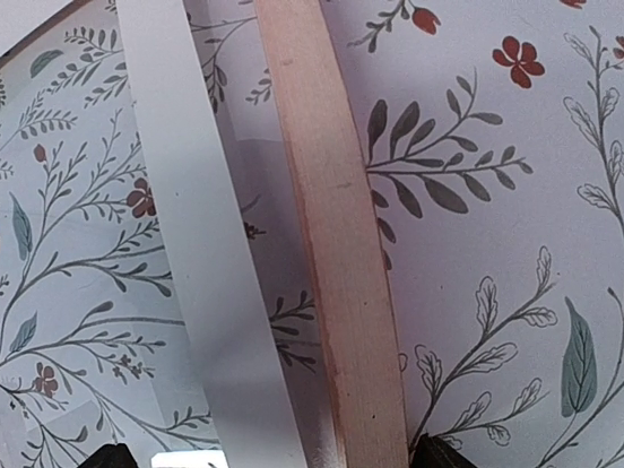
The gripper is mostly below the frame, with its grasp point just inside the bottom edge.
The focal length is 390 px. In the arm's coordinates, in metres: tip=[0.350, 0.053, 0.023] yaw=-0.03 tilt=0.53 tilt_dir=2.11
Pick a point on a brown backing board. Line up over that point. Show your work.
Brown backing board: at (335, 204)
Spot straight below the gripper: (286, 442)
Gap right in the picture ≈ 0.016 m
Gap up in the picture ≈ 0.069 m
Picture right, in the arm's axes = (cos(yaw), sin(yaw)) = (cos(-0.03), sin(-0.03)) = (1.000, -0.030)
Picture up, in the arm's axes = (-sin(yaw), cos(yaw)) = (0.030, 1.000)
Move = gap right × picture right + gap up × picture up = 0.016 × (1.000, -0.030) + 0.069 × (0.030, 1.000) = (0.018, 0.069) m
Target = tip + move = (0.350, 0.053) + (0.018, 0.069) = (0.368, 0.122) m
Length of the move = √(0.018² + 0.069²) = 0.071 m
Lined up before the move (within 0.02 m)? 0.071 ≥ 0.02, so no
